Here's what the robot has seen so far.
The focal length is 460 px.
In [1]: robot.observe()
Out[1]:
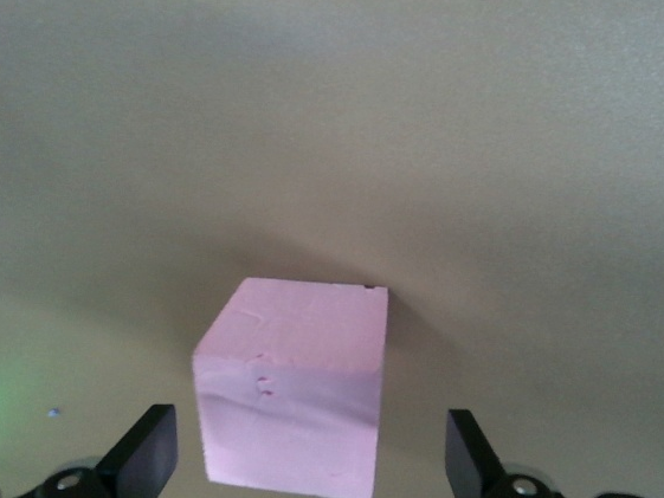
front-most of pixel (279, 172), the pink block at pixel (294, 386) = pink block at pixel (294, 386)
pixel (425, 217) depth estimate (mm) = 180
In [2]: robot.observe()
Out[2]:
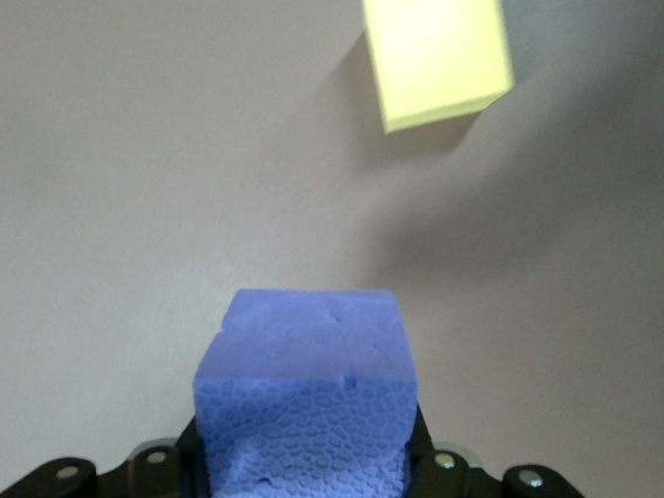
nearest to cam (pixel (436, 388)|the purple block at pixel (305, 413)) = purple block at pixel (305, 413)
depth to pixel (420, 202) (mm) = 285
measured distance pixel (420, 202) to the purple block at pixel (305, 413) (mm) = 194
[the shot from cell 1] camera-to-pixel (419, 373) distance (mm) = 208
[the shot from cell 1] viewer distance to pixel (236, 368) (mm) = 146
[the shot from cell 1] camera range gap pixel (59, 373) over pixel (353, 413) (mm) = 97
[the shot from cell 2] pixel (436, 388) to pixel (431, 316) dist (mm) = 49
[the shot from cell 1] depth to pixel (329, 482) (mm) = 160
